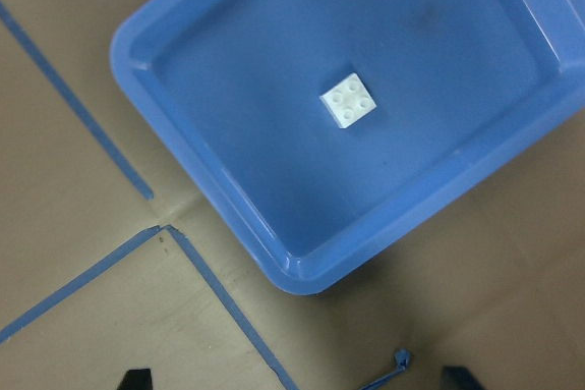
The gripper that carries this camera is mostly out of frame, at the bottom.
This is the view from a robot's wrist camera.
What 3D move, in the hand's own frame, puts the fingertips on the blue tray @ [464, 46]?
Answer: Right: 6.2in, up: 6.4in and forward: 10.2in
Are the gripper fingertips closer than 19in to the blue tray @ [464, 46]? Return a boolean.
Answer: True
